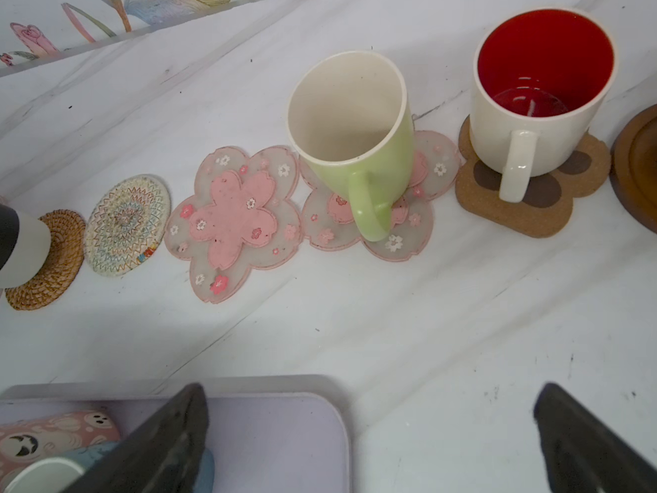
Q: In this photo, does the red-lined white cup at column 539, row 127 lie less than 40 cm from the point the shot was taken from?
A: Yep.
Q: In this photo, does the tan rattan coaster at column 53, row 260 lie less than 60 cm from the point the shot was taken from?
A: Yep.
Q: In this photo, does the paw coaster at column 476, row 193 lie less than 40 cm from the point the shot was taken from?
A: Yep.
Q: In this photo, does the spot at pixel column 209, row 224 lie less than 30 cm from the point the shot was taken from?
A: Nope.
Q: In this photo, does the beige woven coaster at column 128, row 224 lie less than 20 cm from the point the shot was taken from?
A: Nope.
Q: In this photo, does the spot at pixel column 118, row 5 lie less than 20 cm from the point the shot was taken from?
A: Nope.
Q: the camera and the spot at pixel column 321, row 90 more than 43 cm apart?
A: Nope.
